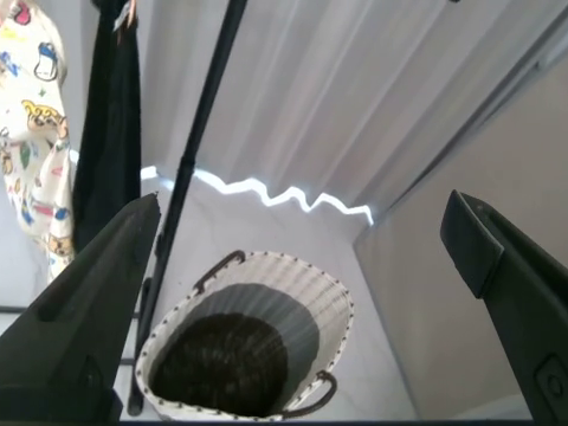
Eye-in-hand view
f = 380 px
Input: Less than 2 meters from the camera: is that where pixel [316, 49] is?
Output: yes
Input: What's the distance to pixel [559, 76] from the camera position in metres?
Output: ~1.13 meters
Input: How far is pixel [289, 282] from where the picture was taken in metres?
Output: ~1.00 meters
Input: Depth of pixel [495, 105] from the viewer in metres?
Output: ~1.34 meters
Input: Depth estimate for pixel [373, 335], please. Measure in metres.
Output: ~1.45 meters
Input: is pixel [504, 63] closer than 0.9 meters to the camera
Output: no
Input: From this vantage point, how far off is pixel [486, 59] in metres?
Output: ~1.25 meters
